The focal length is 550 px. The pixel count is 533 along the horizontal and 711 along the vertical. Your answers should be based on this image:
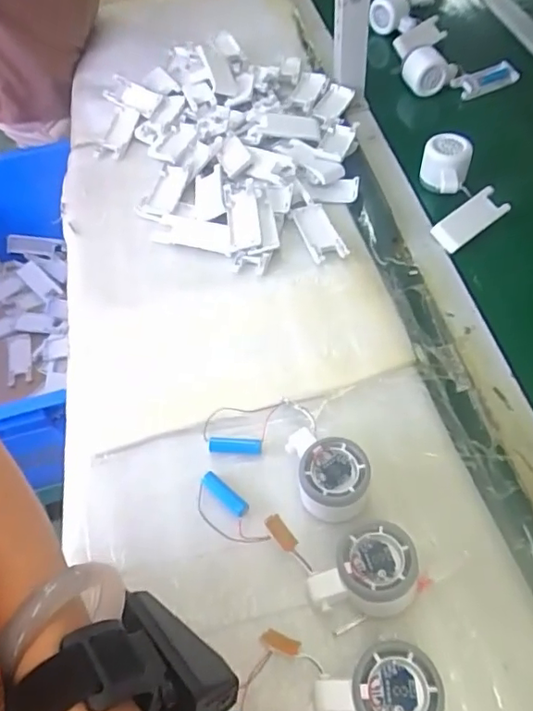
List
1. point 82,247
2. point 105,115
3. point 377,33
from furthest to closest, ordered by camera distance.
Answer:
point 377,33 → point 105,115 → point 82,247

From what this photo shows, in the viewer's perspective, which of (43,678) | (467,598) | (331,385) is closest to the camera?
(43,678)

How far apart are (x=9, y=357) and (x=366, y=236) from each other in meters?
0.643

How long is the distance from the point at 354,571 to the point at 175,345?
29.3 centimetres

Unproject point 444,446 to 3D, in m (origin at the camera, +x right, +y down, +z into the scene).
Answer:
(0.166, 0.085, 0.513)

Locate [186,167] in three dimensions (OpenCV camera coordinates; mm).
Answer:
(-108, -254, 743)

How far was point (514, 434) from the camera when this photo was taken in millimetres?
516

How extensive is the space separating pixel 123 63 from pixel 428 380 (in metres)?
0.790

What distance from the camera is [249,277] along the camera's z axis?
64.5cm

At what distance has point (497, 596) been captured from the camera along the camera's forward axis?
1.426 feet

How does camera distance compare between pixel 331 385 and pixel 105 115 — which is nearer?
pixel 331 385

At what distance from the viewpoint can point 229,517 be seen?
1.581ft

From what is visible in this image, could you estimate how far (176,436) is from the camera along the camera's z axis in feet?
1.728

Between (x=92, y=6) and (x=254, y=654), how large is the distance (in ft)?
3.174

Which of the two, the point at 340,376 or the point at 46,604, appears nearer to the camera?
the point at 46,604

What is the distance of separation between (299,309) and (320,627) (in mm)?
314

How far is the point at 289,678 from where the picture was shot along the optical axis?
1.346 ft

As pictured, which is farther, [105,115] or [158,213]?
[105,115]

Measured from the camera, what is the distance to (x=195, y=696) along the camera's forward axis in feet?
0.810

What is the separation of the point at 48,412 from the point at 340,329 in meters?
0.368

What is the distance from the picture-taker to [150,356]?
1.898ft

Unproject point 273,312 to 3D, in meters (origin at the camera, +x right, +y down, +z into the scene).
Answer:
(0.008, -0.047, 0.605)

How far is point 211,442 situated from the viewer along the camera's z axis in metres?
0.515
